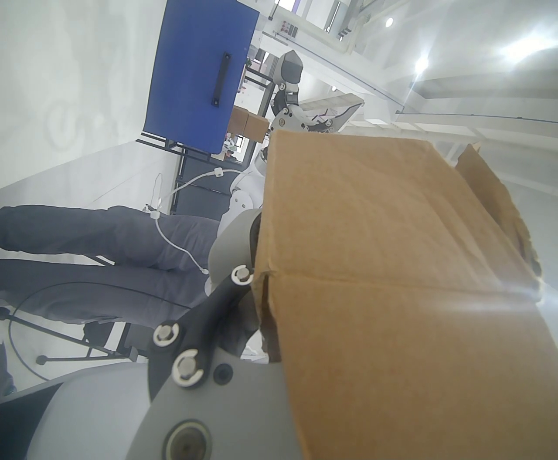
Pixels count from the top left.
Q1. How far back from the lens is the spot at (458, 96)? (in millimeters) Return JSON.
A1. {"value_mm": 3859}

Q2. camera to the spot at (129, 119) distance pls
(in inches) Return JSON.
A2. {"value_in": 15.7}

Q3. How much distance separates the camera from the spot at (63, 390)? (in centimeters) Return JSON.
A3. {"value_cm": 27.9}

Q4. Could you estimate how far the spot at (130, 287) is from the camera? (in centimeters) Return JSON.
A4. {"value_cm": 66.7}

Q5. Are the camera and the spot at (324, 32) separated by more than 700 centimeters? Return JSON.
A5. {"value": false}

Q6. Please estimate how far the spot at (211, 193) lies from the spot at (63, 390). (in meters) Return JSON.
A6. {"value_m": 4.181}

